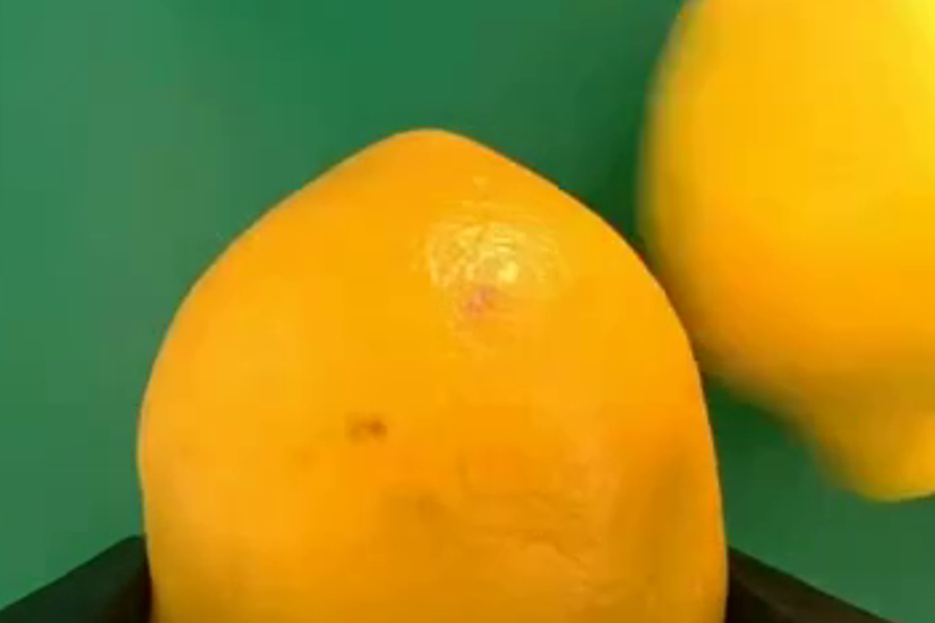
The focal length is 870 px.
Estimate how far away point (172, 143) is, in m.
0.14
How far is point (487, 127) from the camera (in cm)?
13.6
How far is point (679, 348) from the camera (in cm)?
8.7
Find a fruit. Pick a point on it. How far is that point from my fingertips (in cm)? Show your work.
Where the fingertips would meet: at (432, 575), depth ≈ 11.0 cm
Fruit: at (426, 445), depth ≈ 7.7 cm
Forward = object depth - fingertip depth = 7.7 - 11.0 = -3.3 cm
Right of the fingertips ≈ -0.4 cm
Down from the fingertips ≈ -1.7 cm
Straight-line distance = sqrt(forward^2 + right^2 + down^2) = sqrt((-3.3)^2 + (-0.4)^2 + (-1.7)^2) = 3.7 cm
